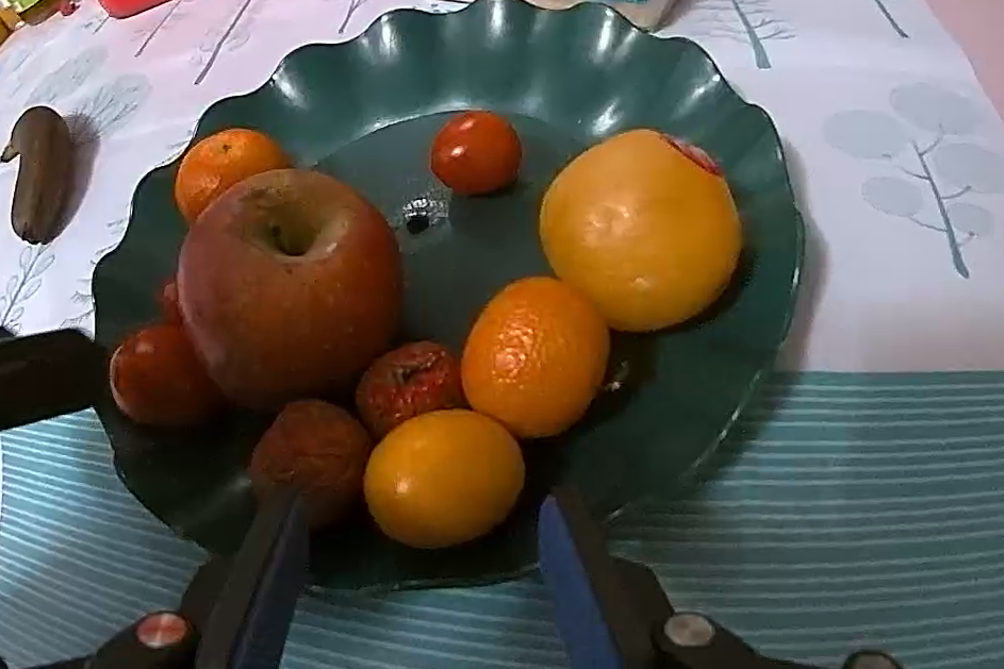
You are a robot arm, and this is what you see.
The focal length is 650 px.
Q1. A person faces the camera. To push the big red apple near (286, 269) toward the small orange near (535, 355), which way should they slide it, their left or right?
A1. left

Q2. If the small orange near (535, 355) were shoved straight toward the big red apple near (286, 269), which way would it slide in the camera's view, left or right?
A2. left

